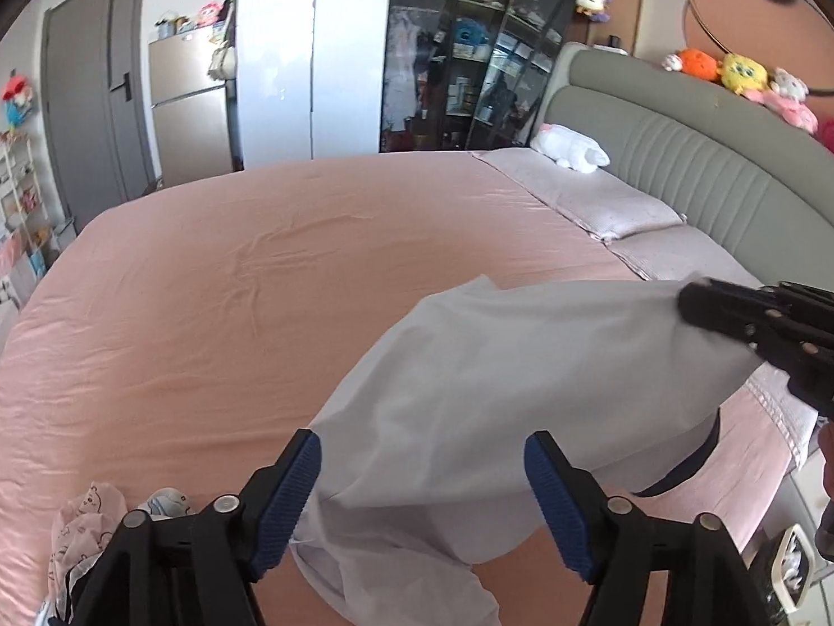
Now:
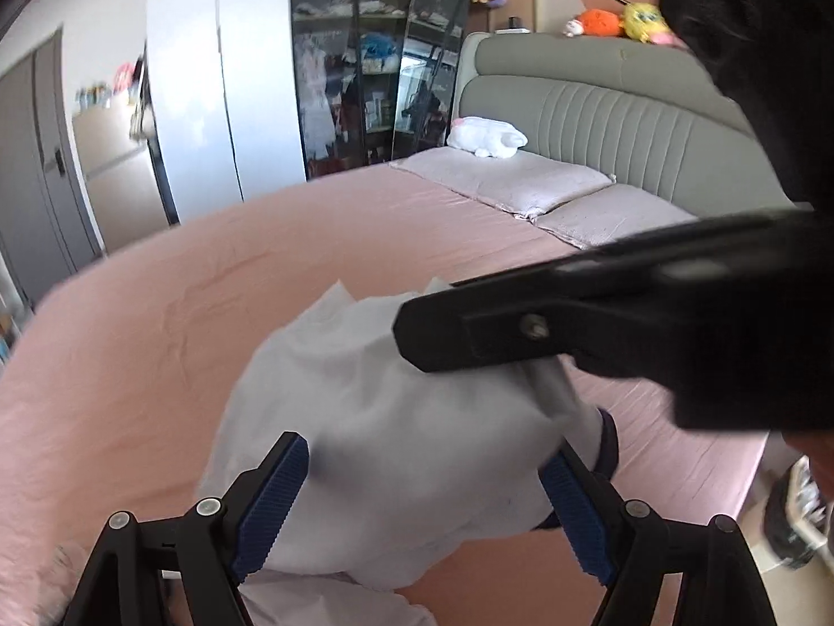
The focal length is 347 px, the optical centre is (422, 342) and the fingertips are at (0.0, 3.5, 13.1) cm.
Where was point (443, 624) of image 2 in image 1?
[502, 611]
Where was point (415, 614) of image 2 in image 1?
[485, 599]
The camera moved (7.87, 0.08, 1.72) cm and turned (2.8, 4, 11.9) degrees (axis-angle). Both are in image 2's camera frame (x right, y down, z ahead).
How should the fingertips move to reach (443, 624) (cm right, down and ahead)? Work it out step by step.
In image 1: (502, 611)
Lens distortion: too large to triangulate
Depth ≈ 20.0 cm
Right of the camera ≈ 1.6 cm
Down from the camera ≈ 21.6 cm
Offset = (right, down, depth) - fingertips = (1.6, 21.6, 20.0) - (0.0, 3.5, 13.1) = (1.6, 18.1, 6.9) cm
Would closing now pinch that exact spot? no
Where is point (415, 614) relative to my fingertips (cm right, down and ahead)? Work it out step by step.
In image 1: (485, 599)
Lens distortion: too large to triangulate
Depth ≈ 19.7 cm
Right of the camera ≈ -0.5 cm
Down from the camera ≈ 20.0 cm
Offset = (right, down, depth) - fingertips = (-0.5, 20.0, 19.7) - (0.0, 3.5, 13.1) = (-0.5, 16.5, 6.6) cm
Would closing now pinch that exact spot? no
